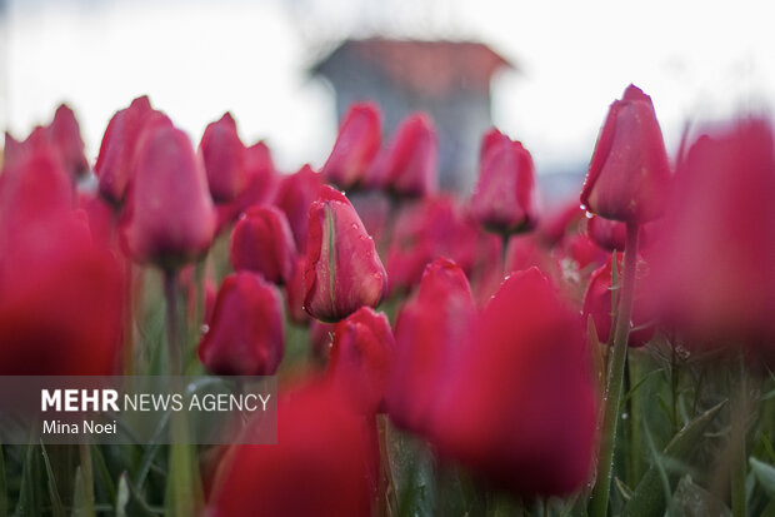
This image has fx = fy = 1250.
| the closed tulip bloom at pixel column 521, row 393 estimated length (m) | 0.063 |
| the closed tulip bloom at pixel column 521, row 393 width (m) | 0.044 |
